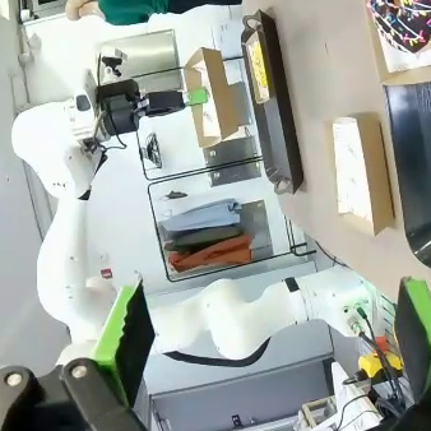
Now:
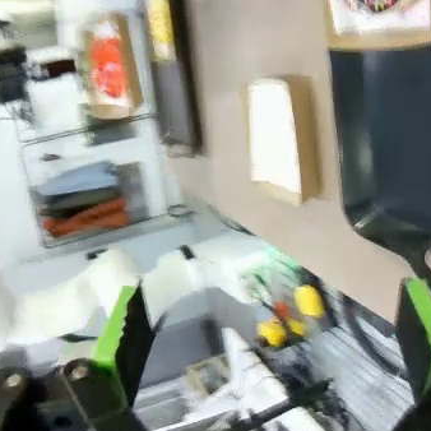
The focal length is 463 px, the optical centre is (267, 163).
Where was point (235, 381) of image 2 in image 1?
[337, 415]
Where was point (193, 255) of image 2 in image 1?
[298, 287]
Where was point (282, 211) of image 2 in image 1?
[361, 240]
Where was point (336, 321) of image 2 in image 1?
hidden
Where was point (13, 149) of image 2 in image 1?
[141, 187]
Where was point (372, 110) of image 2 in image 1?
[427, 142]
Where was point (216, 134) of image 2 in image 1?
[311, 171]
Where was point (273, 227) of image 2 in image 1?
[360, 258]
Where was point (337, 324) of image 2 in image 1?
hidden
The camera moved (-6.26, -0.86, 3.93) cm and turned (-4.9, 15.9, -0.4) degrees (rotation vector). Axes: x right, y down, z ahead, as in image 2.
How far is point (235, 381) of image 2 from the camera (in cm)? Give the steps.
Match in image 1: (337, 415)
Lens distortion: too large to triangulate
Estimated depth ≈ 125.1 cm
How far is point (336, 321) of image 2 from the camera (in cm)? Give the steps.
Match in image 1: hidden, so can't triangulate
Estimated depth ≈ 85.5 cm
